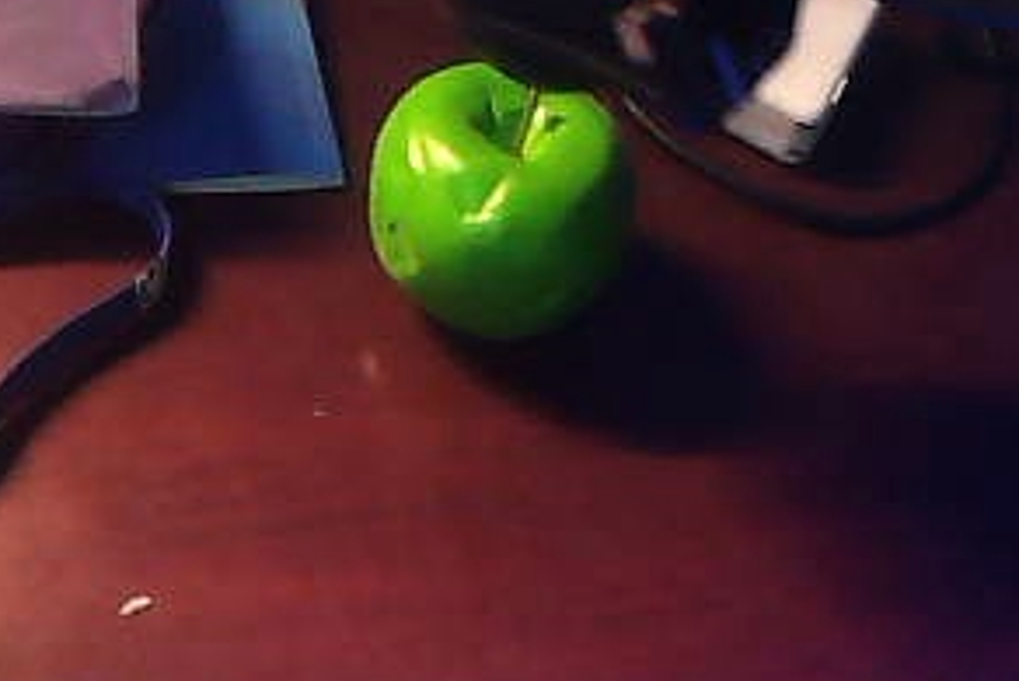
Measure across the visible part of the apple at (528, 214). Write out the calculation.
Real size ~ 7.7 cm
Edge pixels: (371, 164), (623, 245)
Size in the image = sqrt((623 - 371)**2 + (245 - 164)**2) = 265 px
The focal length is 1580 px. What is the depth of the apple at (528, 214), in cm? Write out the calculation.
Depth = focal length * real size / size in the image = 1580 * 7.7 / 265 = 45.9 cm
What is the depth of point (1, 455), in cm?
45.2
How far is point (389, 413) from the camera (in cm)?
48.7
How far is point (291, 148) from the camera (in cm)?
52.1
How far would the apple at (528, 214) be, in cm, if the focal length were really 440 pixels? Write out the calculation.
Depth = focal length * real size / size in the image = 440 * 7.7 / 265 = 12.8 cm
